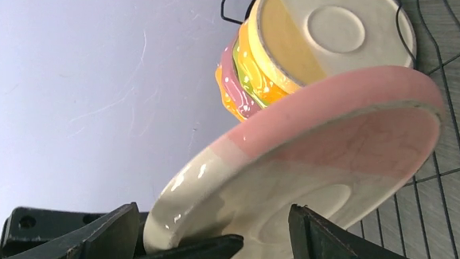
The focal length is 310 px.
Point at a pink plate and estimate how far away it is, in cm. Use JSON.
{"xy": [333, 148], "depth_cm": 15.6}
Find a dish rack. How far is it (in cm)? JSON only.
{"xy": [424, 224], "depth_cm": 33.6}
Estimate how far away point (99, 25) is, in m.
0.490
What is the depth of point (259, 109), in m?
0.393
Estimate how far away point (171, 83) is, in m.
0.564
